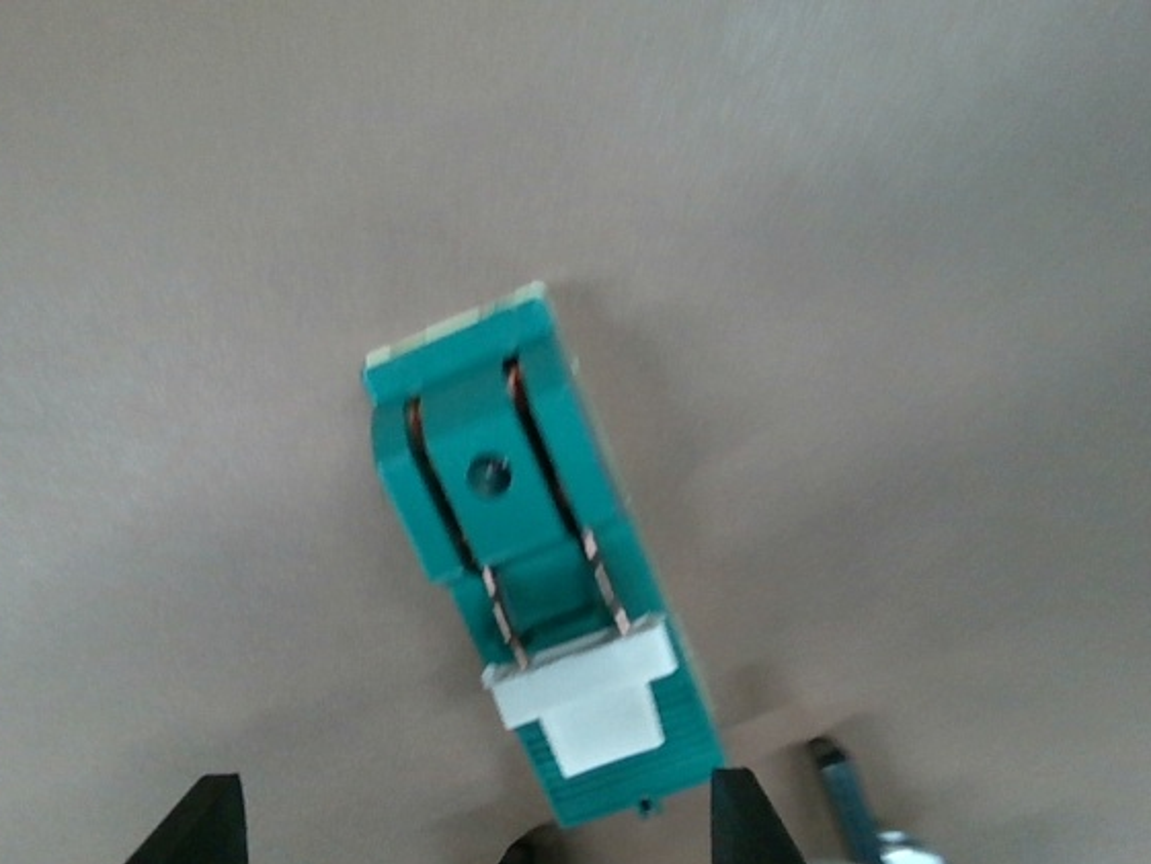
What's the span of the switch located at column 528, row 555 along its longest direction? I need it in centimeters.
12.0 cm.
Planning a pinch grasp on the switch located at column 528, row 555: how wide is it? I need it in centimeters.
4.1 cm.
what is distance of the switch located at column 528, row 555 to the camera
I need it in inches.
6.2 in.
